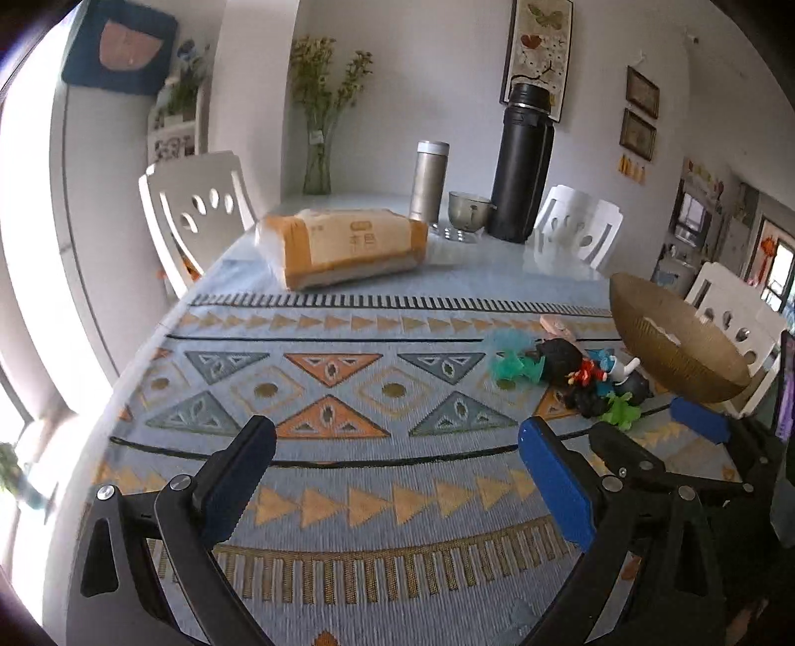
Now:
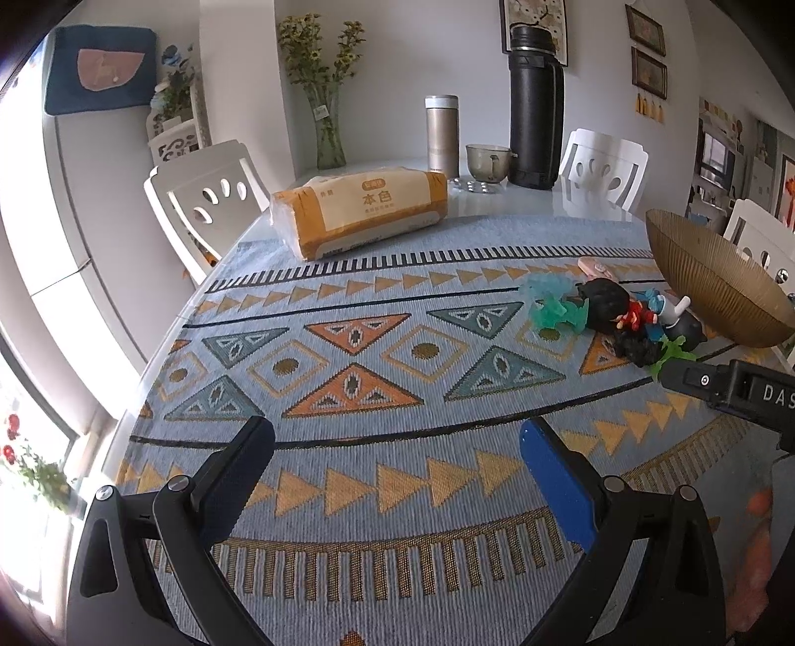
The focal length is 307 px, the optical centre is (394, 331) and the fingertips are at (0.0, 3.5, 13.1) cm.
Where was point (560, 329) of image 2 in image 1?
[517, 381]
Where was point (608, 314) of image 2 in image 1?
[561, 370]
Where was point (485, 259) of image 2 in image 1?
[454, 309]
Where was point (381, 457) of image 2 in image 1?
[352, 480]
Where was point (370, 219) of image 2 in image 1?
[353, 259]
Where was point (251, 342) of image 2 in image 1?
[233, 362]
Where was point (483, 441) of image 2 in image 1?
[442, 472]
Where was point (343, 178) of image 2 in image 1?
[334, 216]
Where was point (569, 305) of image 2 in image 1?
[526, 360]
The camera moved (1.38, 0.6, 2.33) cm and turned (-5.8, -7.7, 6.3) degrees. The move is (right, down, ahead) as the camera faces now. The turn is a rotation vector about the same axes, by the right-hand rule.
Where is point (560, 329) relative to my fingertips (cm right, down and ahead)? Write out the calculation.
Match in image 1: (517, 381)
Lens distortion: too large to triangulate
Depth ≈ 21.7 cm
Right of the camera ≈ 13.2 cm
Down from the camera ≈ -0.2 cm
Offset = (right, down, depth) - fingertips = (13.2, -0.2, 21.7) - (0.0, 3.5, 13.1) = (13.2, -3.7, 8.6) cm
If I closed now, would that point be between the fingertips? no
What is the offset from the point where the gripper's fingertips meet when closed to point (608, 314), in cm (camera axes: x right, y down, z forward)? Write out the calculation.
Match in image 1: (561, 370)
Lens distortion: too large to triangulate
Depth ≈ 18.2 cm
Right of the camera ≈ 15.5 cm
Down from the camera ≈ -1.3 cm
Offset = (right, down, depth) - fingertips = (15.5, -1.3, 18.2) - (0.0, 3.5, 13.1) = (15.5, -4.8, 5.1) cm
If I closed now, would that point be between the fingertips? no
